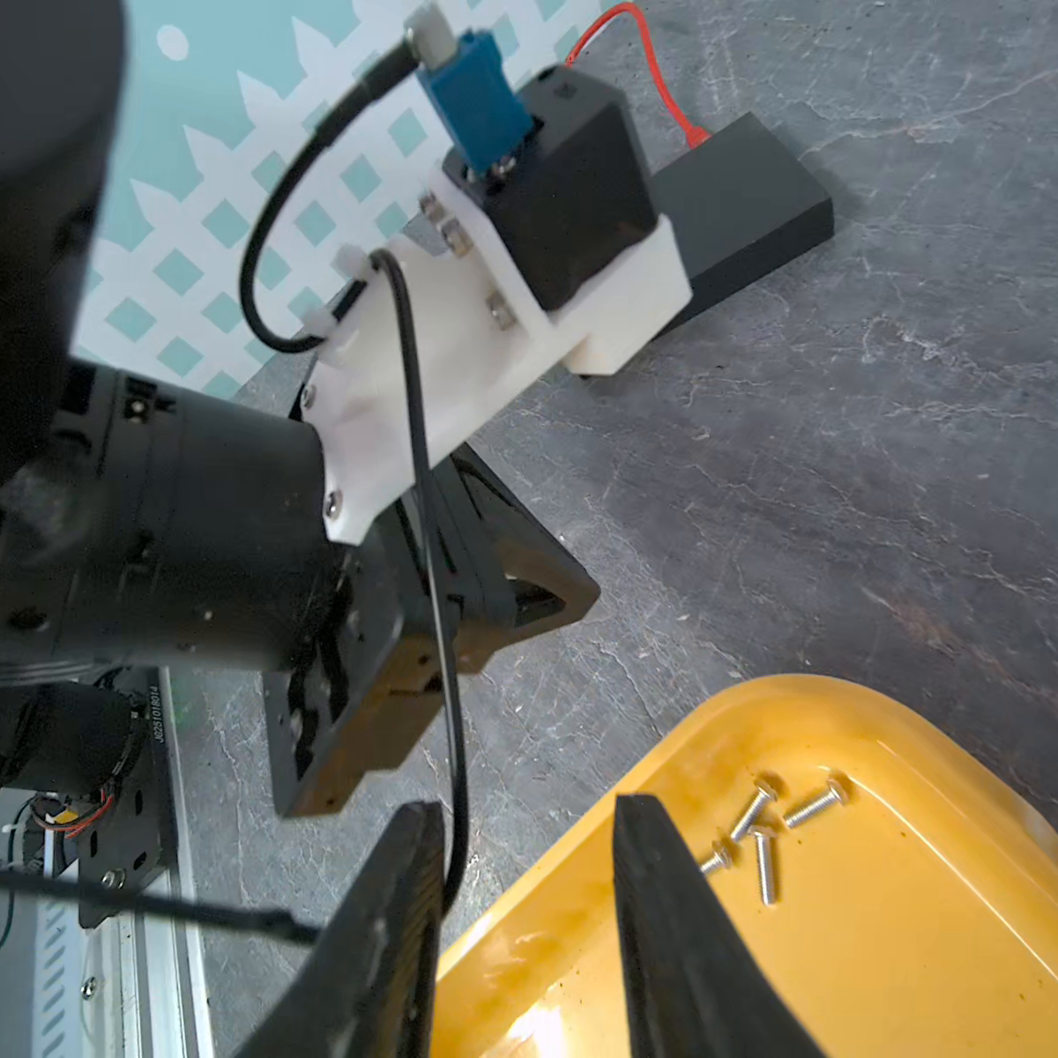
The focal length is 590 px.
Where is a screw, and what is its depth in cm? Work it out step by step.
Location: (764, 799)
Edges: (739, 840), (769, 783)
Size in the image = √((769 − 739)² + (840 − 783)²) = 64 px
True size ≈ 2.3 cm
Distance = focal length × true size ÷ size in the image = 590 × 2.3 ÷ 64 = 21.2 cm
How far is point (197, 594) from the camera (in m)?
0.121
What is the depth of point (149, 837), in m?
0.356
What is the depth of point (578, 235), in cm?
11.6
